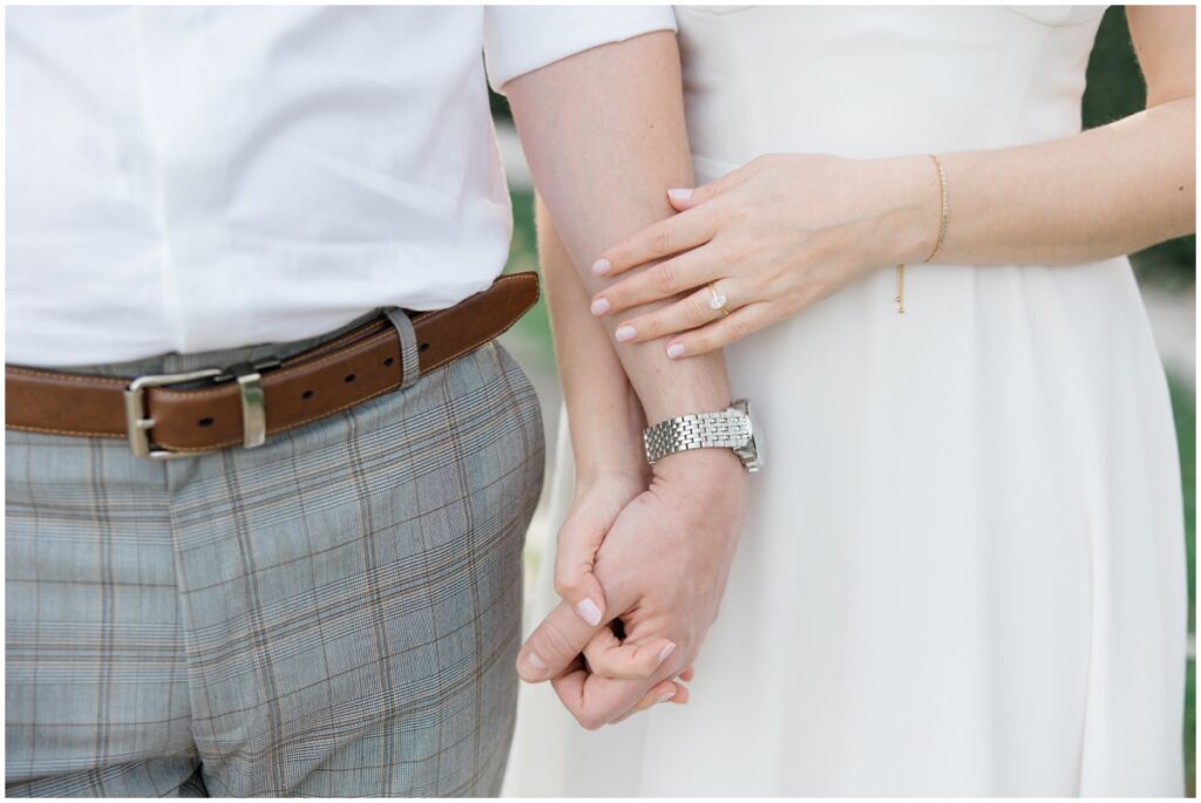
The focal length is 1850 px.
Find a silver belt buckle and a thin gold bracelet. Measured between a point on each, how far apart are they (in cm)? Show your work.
Silver belt buckle: pixel (215, 374), depth ~ 80.8 cm
Thin gold bracelet: pixel (936, 242), depth ~ 91.1 cm
Gap in the image plane ~ 34.0 cm
Depth gap = 91.1 - 80.8 = 10.3 cm
Distance = sqrt(gap in the image plane**2 + depth gap**2) = sqrt(34.0**2 + 10.3**2) = 35.5 cm
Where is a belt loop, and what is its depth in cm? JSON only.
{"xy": [405, 346], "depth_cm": 85.5}
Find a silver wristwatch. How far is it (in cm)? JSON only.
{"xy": [707, 435], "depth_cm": 90.6}
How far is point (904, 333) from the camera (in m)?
0.937
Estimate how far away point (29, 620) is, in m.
0.813
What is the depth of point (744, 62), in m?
0.928
